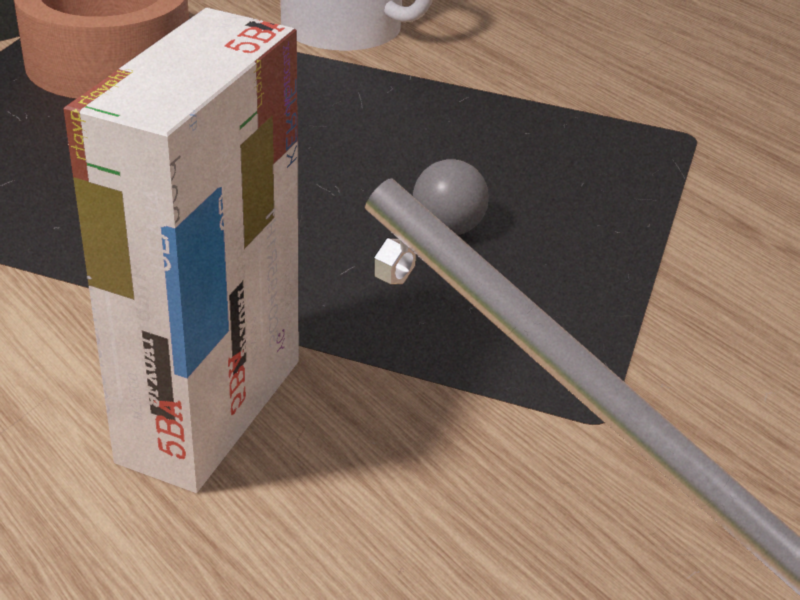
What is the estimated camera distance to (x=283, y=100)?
1.432ft

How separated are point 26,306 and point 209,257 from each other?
0.18m

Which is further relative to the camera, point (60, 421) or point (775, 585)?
point (60, 421)

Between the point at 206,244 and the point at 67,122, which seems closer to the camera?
the point at 67,122

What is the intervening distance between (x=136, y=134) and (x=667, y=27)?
571 millimetres

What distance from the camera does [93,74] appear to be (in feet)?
2.31

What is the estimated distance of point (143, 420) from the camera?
45.0cm

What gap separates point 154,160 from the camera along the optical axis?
14.63 inches

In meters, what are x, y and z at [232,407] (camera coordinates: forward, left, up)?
(0.472, 0.068, -0.044)

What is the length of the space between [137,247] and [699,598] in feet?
0.80

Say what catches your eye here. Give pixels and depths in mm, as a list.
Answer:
- nut (394, 262): 273 mm
- ball (453, 194): 589 mm

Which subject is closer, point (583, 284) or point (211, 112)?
point (211, 112)

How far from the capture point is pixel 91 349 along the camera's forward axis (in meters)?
0.53

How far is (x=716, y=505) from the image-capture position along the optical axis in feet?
0.80

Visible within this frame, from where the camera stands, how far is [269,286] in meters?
0.47

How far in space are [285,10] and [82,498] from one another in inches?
17.26

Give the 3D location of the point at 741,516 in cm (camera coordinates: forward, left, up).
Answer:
(24.3, -7.2, -4.5)

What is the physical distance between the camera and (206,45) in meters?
0.41
